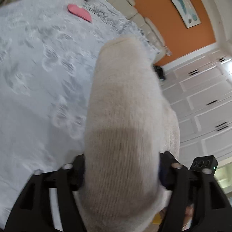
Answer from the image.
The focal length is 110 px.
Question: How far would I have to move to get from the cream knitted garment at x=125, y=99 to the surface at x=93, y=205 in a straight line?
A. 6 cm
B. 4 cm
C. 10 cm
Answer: C

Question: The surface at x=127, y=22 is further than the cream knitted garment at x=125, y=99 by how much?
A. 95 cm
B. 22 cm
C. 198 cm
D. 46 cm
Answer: A

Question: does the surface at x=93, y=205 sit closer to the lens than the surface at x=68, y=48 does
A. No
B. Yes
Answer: B

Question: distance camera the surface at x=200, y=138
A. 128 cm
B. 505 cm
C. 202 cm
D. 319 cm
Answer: A

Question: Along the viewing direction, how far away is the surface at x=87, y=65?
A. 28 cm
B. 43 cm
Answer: B

